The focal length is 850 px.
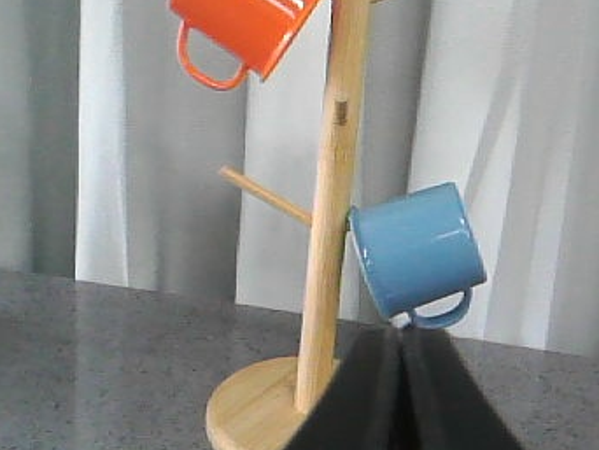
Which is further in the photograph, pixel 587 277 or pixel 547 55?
pixel 587 277

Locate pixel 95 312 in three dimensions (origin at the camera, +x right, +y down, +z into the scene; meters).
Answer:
(-0.156, 0.067, 0.698)

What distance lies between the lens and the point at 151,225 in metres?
0.746

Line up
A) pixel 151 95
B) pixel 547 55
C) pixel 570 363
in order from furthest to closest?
pixel 151 95 → pixel 570 363 → pixel 547 55

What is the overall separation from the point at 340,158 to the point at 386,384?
410 mm

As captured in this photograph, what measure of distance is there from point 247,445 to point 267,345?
0.453ft

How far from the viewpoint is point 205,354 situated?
64.4 centimetres

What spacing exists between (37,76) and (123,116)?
9.4 centimetres

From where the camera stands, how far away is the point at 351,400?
92 mm

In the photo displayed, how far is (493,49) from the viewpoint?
605 mm

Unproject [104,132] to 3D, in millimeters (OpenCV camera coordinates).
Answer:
(-154, -75, 710)

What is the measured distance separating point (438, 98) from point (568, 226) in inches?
5.57

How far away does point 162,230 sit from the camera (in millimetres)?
753

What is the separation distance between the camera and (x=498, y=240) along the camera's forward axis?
652mm

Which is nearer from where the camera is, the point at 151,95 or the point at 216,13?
the point at 216,13

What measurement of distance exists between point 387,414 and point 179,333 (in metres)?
0.594

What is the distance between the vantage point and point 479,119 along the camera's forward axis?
0.625 meters

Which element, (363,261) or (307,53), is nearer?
(363,261)

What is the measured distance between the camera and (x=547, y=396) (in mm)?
612

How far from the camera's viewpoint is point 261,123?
69.9 cm

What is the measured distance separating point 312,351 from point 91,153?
11.05 inches

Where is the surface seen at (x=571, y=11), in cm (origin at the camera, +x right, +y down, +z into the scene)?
(19.2, -15.1, 58.4)

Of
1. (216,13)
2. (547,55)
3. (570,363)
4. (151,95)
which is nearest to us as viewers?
(216,13)
